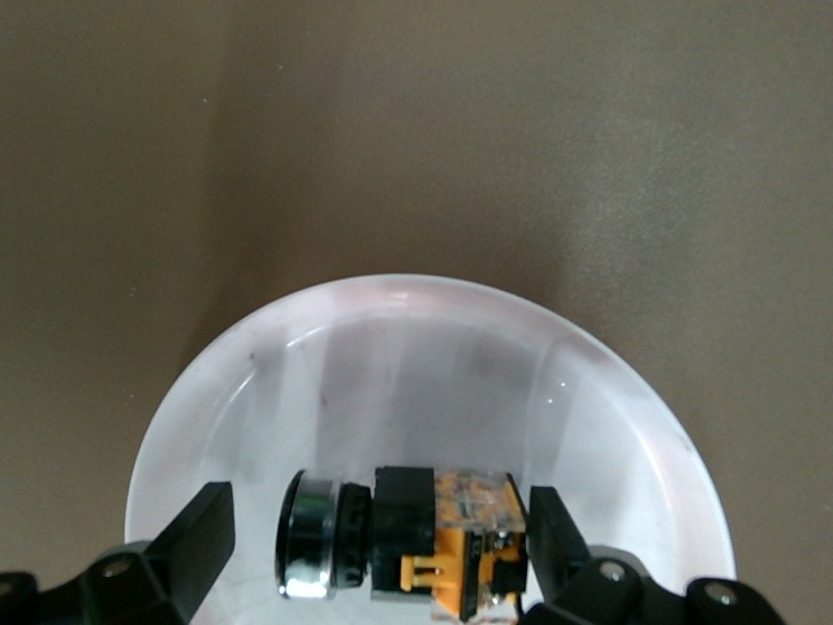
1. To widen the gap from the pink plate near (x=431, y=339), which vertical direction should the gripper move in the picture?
Down
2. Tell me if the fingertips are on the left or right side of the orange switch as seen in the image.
Left
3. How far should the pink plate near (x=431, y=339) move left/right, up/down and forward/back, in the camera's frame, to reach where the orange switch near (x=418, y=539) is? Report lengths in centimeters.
0.4 cm left, 5.2 cm down, 2.7 cm back
